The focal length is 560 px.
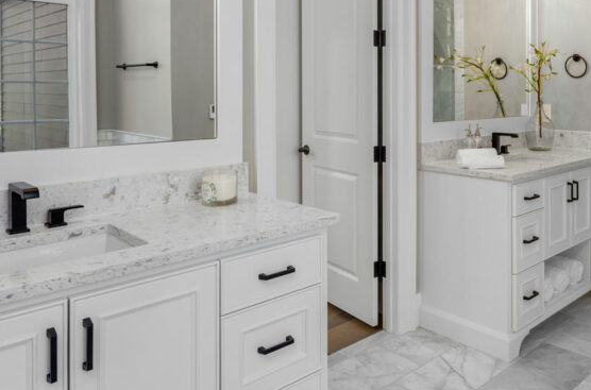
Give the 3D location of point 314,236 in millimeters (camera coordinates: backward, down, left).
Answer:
(-1791, 125, -65)

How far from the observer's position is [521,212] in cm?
256

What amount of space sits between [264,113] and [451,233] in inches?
47.6

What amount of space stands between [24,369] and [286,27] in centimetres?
243

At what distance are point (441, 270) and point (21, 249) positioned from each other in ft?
6.37

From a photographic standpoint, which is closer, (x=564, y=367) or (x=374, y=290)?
(x=564, y=367)

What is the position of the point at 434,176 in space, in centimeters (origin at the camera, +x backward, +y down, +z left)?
(-289, -9, -73)

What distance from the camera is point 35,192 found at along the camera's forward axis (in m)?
1.74

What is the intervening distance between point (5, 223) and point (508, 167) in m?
2.11

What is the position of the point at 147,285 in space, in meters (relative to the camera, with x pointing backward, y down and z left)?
(-1.49, 0.21, 0.35)

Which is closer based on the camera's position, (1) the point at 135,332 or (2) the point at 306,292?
(1) the point at 135,332

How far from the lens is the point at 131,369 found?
149cm

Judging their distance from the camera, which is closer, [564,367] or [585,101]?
[564,367]

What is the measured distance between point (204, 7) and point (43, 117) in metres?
0.67

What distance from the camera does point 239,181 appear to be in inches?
87.0

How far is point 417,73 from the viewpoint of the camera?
9.34ft

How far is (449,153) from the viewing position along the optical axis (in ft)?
9.98

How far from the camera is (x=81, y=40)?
1878 millimetres

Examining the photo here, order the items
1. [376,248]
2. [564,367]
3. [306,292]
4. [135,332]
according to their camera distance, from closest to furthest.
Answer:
[135,332], [306,292], [564,367], [376,248]

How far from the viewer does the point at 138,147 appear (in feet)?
6.64

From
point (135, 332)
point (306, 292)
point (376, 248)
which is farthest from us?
point (376, 248)

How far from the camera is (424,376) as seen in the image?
8.38 ft

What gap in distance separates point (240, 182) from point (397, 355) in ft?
3.99
